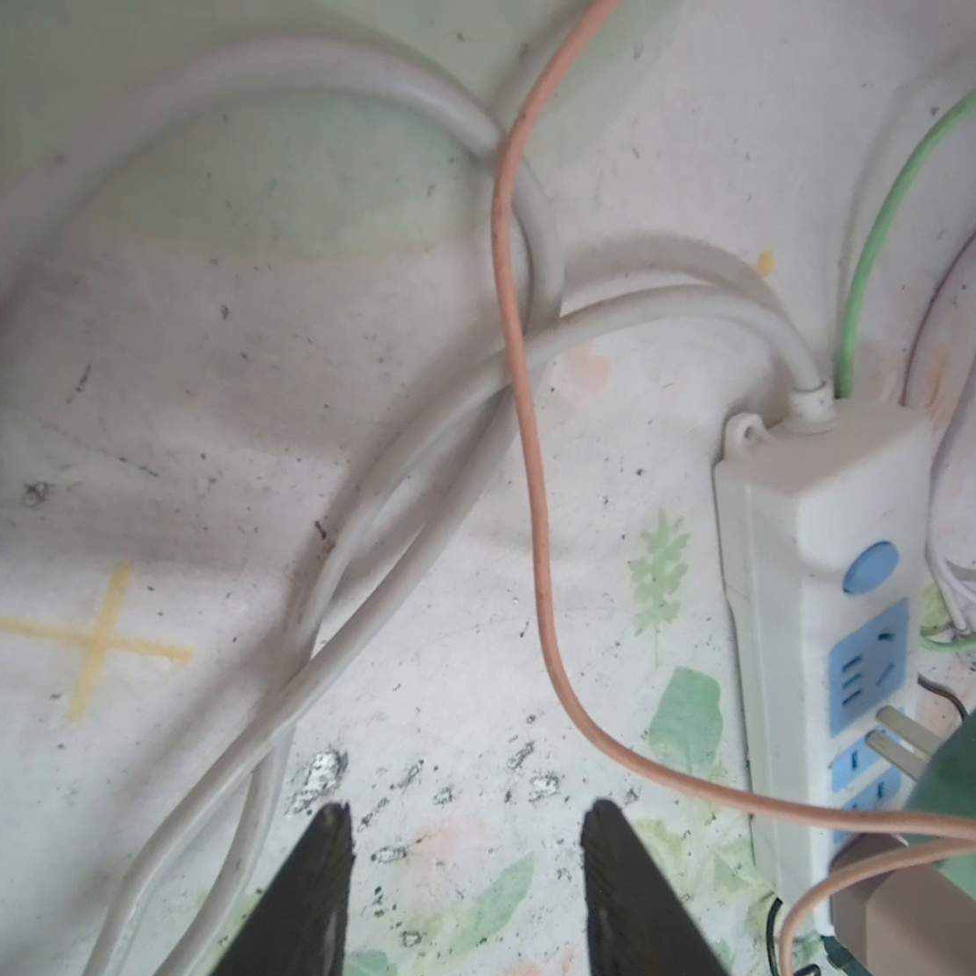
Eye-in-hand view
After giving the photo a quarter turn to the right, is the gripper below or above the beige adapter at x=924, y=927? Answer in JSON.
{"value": "above"}
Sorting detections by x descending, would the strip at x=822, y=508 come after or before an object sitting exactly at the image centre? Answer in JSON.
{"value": "before"}
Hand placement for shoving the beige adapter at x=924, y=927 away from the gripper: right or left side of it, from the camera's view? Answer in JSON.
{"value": "left"}
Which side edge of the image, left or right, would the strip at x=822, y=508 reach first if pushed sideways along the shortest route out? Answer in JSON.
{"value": "right"}
